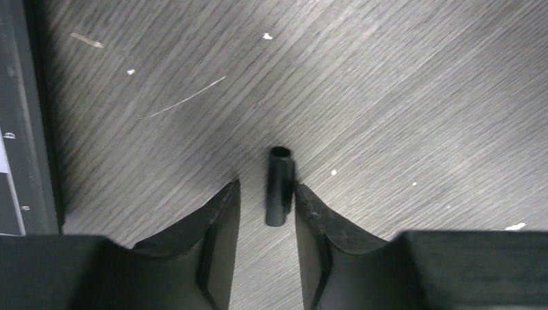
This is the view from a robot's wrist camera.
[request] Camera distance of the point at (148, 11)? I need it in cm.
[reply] 10.6 centimeters
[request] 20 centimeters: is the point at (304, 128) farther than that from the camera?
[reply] no
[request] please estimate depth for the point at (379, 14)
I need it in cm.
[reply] 11.2 centimeters
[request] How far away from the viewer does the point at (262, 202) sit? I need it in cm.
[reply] 15.7 centimeters
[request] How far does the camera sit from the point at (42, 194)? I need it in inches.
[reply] 4.7 inches
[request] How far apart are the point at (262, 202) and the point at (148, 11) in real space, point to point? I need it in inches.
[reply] 4.0 inches
